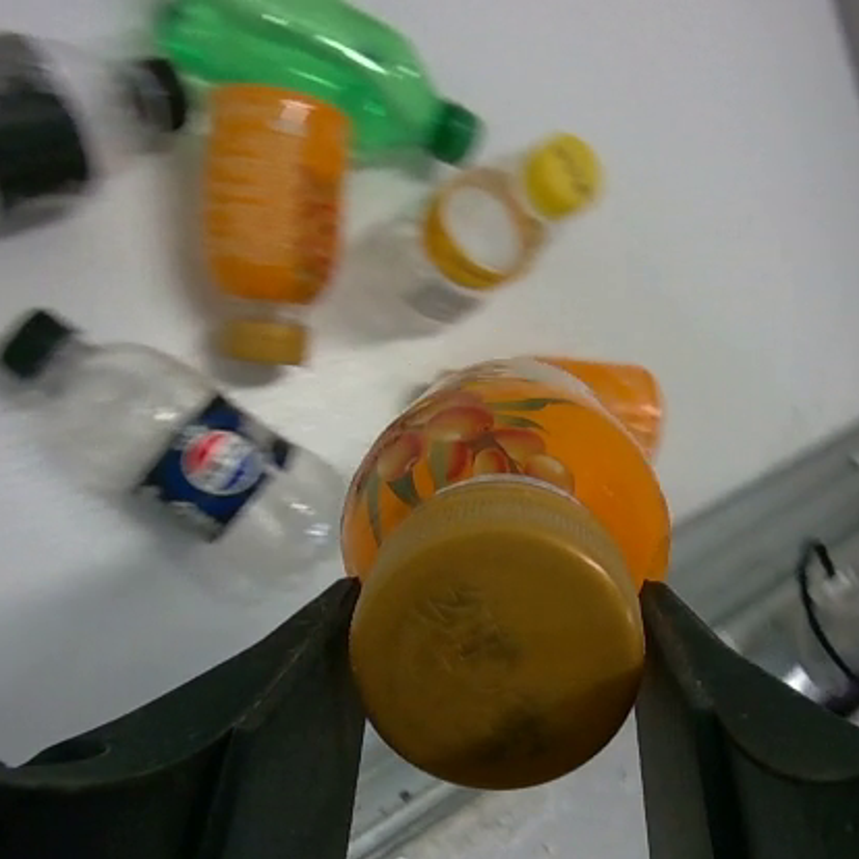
Prompt: Suppose someone rolled the yellow cap seen at [496, 623] directly at the orange bottle seen at [274, 164]. Would it head toward the right or left of the photo? Format: JSON
Response: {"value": "left"}

Prompt: Measuring horizontal pixel position from the image's left edge, is the orange bottle seen at [274, 164] farther from that edge than the yellow cap seen at [496, 623]? Format: JSON
Response: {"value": "no"}

Prompt: In a nearest-first ordering of the orange bottle seen at [274, 164] and the yellow cap seen at [496, 623] by distance from the camera, would placing the yellow cap seen at [496, 623] first be wrong or correct? Format: JSON
Response: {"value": "correct"}

